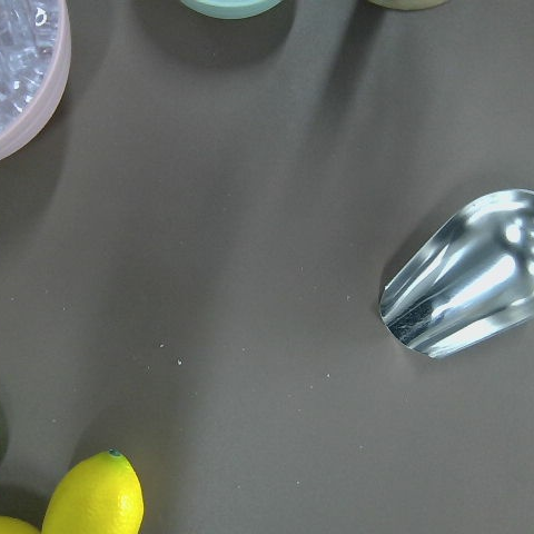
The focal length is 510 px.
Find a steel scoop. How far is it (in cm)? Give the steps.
Pixel: (503, 258)
Endpoints: (474, 201), (527, 320)
Span in pixels = √((527 - 474)² + (320 - 201)²) = 130 px
Real span ≈ 9.9 cm
Distance from the camera = focal length · real span / span in pixels = 510 · 9.9 / 130 = 38.8 cm
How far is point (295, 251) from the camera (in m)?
0.410
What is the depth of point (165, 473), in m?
0.400
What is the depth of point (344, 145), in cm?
41.5
